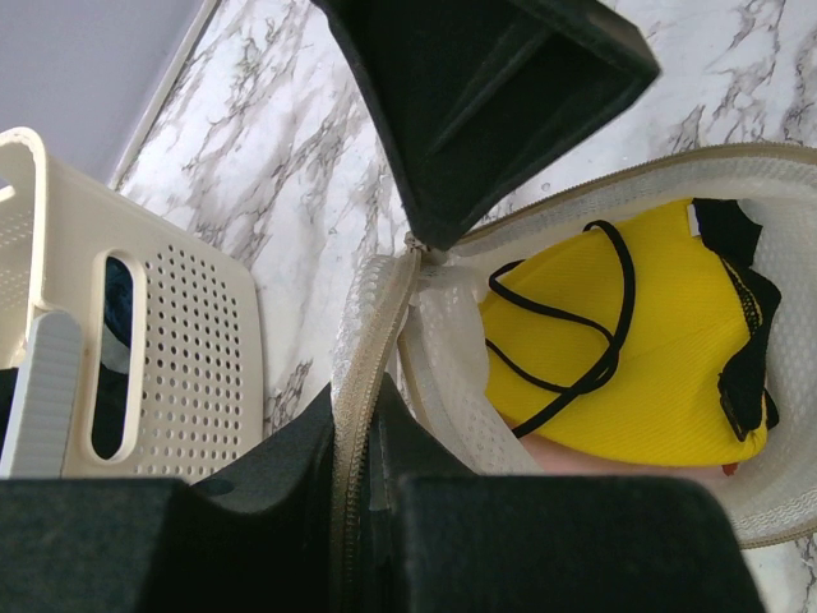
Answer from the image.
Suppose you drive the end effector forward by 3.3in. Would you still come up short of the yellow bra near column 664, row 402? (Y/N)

N

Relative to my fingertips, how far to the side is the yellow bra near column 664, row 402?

It's 12.5cm right.

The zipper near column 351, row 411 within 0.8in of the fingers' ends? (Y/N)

N

